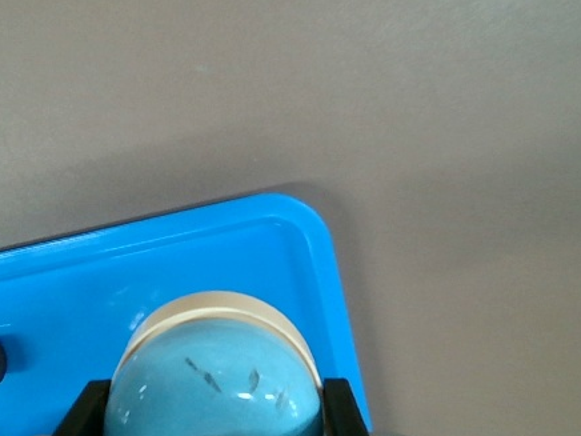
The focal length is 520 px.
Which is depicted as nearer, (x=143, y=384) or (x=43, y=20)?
(x=143, y=384)

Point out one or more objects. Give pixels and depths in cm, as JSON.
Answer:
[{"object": "light blue round bell", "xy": [216, 424], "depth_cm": 11.7}]

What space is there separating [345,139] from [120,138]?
0.14 meters

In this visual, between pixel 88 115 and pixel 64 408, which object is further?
pixel 64 408

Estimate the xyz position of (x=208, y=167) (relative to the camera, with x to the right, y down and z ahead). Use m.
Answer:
(-0.053, -0.033, 0.328)

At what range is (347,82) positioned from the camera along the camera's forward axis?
1.042 ft

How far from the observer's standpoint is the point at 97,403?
0.14 meters

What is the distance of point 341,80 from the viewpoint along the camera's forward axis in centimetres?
31.7

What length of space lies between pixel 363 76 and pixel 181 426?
0.25 meters

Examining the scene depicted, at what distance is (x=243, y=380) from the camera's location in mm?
121

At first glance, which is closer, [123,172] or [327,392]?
[327,392]

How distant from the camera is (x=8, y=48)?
31.0 cm

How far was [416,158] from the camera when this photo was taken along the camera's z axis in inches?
12.93

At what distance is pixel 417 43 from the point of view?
1.027 ft

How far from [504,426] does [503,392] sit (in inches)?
1.02

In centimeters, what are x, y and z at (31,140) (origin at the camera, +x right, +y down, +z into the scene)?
(-16.9, -5.1, 32.4)

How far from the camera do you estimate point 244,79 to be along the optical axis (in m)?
0.32

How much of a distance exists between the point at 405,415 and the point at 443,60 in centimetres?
24.0
